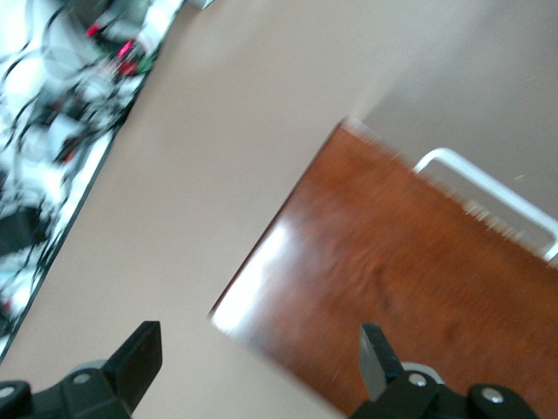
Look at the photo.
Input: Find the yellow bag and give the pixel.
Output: I can't tell, because I don't see any yellow bag.
Input: Where in the image can you see the handle?
Output: x=489, y=188
Input: what is distance between the point at x=112, y=72 and the point at x=108, y=347
Round it.
Output: 0.54 m.
Input: Checking: how far is the point at x=311, y=187 from my camera right now? Round it.
Output: 0.34 m.
